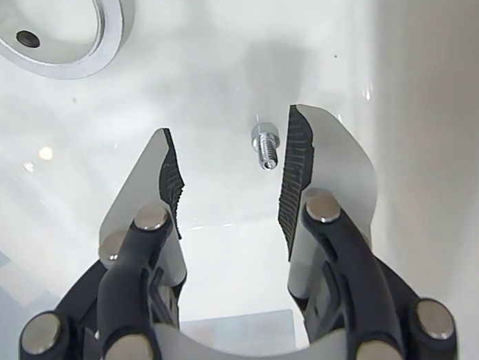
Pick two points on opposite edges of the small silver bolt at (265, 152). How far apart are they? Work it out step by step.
Actual size ≈ 2.1 cm
Opposite edges: (265, 122), (265, 169)
Apparent size = 169 - 122 = 47 px
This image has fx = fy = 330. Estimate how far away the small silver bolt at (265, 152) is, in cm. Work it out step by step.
Distance from the camera = focal length × actual size / apparent size = 330 × 2.1 / 47 = 14.7 cm
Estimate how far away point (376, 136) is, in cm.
15.1
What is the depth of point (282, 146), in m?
0.15
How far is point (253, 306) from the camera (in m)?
0.26
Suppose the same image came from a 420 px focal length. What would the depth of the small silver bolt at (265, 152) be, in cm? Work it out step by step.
Distance from the camera = focal length × actual size / apparent size = 420 × 2.1 / 47 = 18.8 cm
